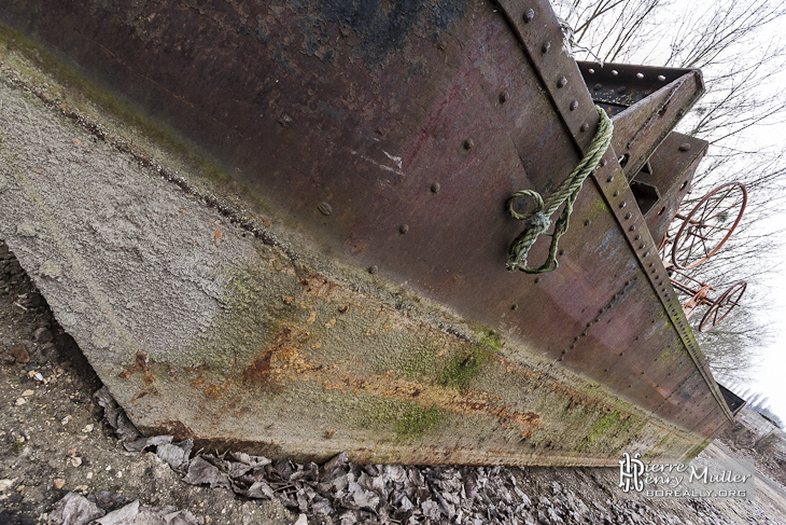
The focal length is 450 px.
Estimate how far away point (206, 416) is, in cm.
115.8
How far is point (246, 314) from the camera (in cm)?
110.3
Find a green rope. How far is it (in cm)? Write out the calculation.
Pixel: (553, 203)
Opposite edges: (513, 270), (609, 119)
Apparent size = √((609 − 513)² + (270 − 119)²) = 179 px
Physical size ≈ 50.0 cm
Depth = focal length × physical size / apparent size = 450 × 50.0 / 179 = 125.7 cm
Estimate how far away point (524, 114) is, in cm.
117.4
